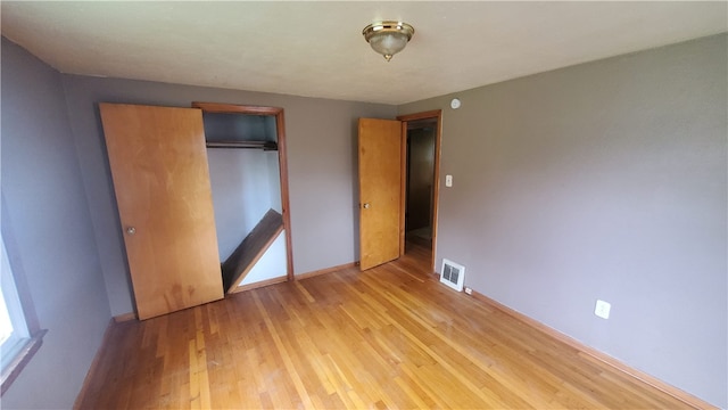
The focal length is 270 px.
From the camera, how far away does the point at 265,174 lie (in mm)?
3895

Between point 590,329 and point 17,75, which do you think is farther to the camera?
point 590,329

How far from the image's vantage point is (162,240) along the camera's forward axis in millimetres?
2453

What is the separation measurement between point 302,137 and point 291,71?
1.02 metres

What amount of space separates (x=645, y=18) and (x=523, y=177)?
122cm

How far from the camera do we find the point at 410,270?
137 inches

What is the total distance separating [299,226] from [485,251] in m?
2.00

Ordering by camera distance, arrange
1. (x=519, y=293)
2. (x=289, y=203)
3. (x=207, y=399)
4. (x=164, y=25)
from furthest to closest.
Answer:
(x=289, y=203)
(x=519, y=293)
(x=207, y=399)
(x=164, y=25)

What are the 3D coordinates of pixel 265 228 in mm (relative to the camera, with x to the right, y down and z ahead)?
(-1278, 303, 3566)

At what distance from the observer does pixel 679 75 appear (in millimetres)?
1519

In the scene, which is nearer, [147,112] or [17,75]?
[17,75]

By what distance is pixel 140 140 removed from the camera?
7.34 feet

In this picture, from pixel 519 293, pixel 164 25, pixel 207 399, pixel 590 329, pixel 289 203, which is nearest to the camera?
pixel 164 25

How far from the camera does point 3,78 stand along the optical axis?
1.30 metres

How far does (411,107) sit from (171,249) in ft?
9.69

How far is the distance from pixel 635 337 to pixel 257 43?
117 inches

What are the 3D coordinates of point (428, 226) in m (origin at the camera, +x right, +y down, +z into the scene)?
(1.27, 0.42, 5.42)

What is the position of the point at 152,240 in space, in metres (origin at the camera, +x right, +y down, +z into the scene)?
(-1.86, 0.32, 2.42)

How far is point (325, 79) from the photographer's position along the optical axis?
2246 mm

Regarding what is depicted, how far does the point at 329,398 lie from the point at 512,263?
1.85m

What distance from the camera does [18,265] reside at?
3.95ft

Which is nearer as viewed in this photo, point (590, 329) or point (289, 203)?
point (590, 329)

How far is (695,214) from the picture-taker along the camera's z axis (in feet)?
5.03
